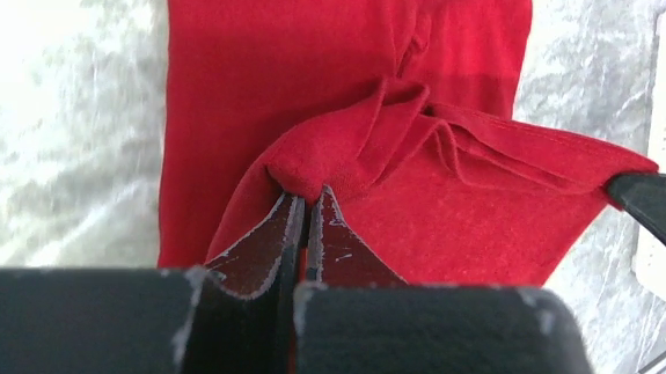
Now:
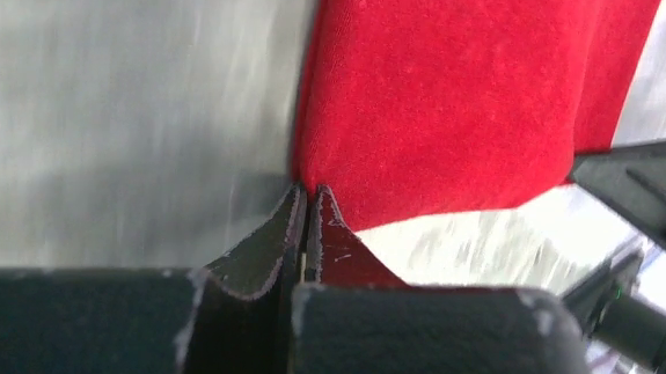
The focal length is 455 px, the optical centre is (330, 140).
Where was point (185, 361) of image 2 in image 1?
on the gripper
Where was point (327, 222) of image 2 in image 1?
on the gripper
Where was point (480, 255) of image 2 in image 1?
out of view
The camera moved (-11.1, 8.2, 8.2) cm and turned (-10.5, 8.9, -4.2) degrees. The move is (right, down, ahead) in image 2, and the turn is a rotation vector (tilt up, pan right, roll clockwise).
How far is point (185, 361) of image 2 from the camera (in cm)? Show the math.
In image 1: it moves with the camera, so can't triangulate
Estimated depth ≈ 3.5 cm
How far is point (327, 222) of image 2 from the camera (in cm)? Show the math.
In image 1: it moves with the camera, so can't triangulate
Estimated depth ≈ 10.6 cm
